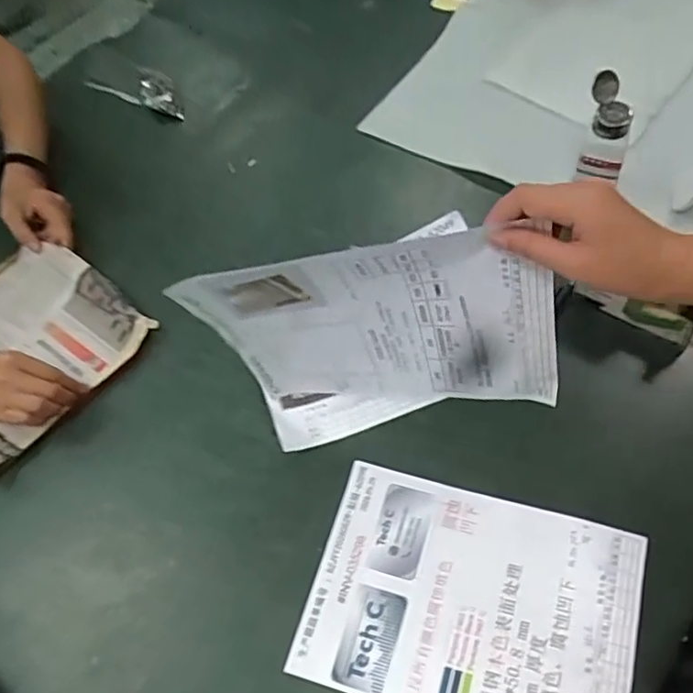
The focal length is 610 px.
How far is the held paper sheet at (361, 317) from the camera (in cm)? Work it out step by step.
Edges: (222, 340), (553, 280)
Actual span ≈ 29.8 cm
Apparent span = sqrt((553 - 222)^2 + (340 - 280)^2) = 336 px
Distance from the camera = focal length * actual span / apparent span = 610 * 29.8 / 336 = 54.1 cm
